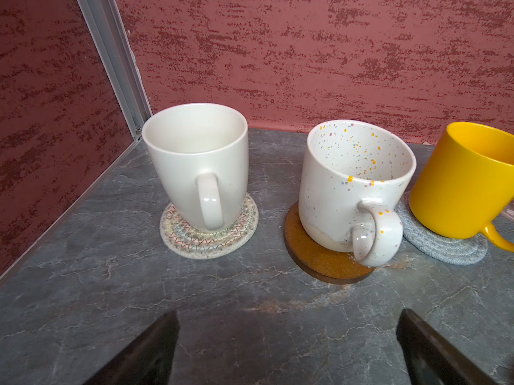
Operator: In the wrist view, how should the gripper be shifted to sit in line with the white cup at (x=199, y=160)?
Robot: 2.5 in left and 1.5 in up to line up with the white cup at (x=199, y=160).
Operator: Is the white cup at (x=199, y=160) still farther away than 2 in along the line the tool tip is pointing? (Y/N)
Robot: Y
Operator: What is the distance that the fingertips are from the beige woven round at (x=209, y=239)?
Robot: My estimate: 6.2 in.
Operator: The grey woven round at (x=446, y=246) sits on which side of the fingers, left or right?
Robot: Right.
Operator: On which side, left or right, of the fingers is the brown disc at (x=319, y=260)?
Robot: Right, as far as I can tell.
